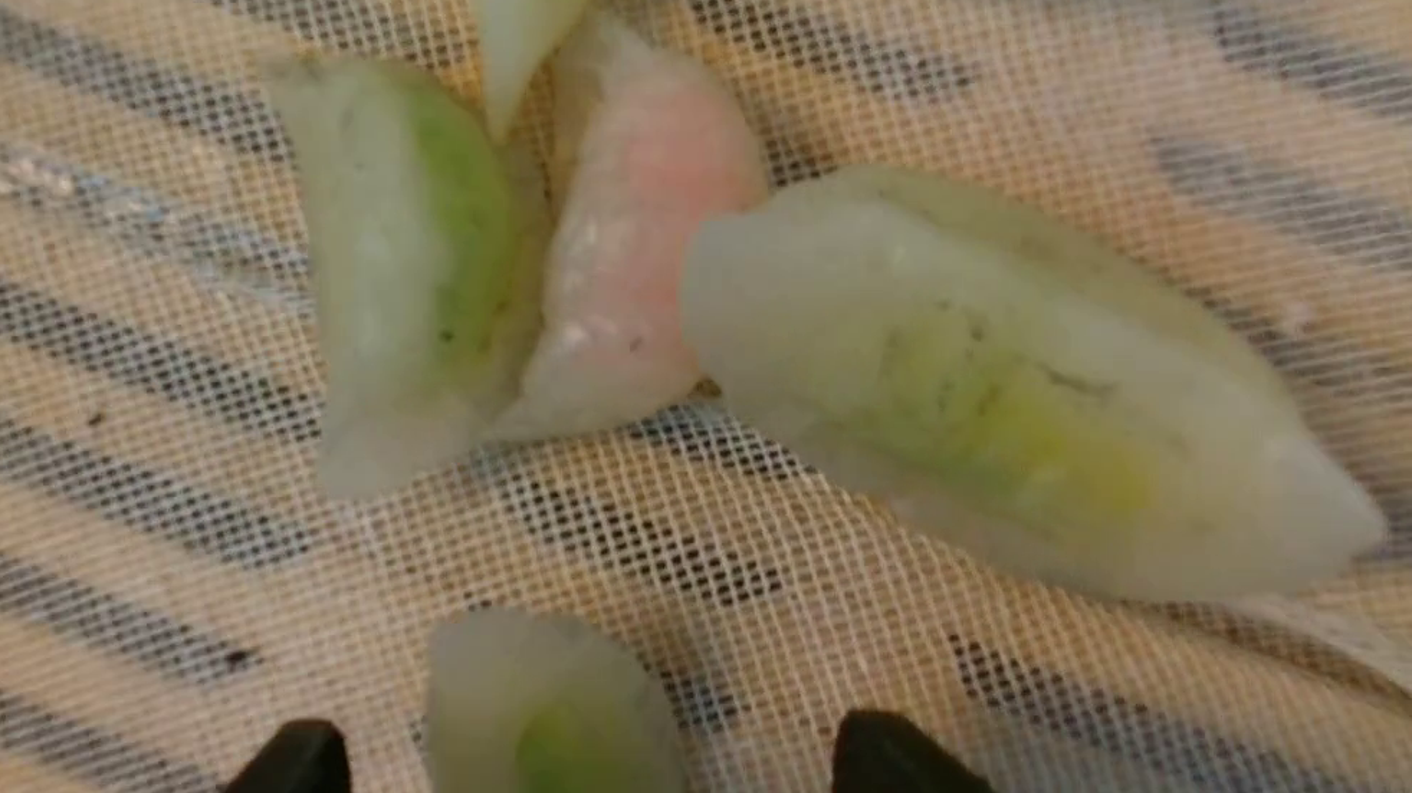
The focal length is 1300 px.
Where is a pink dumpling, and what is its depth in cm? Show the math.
Position in the image: (644, 250)
Edges: (615, 426), (675, 53)
Apparent size = sqrt((675 - 615)**2 + (426 - 53)**2) = 378 px
True size ~ 3.6 cm
Depth = focal length * true size / apparent size = 1300 * 3.6 / 378 = 12.4 cm
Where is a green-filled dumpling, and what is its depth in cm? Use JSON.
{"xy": [549, 782], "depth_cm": 12.7}
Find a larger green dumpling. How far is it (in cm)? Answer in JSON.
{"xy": [1005, 408], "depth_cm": 11.8}
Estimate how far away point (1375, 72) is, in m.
0.122
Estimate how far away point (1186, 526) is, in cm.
11.8
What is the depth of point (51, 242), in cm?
14.1
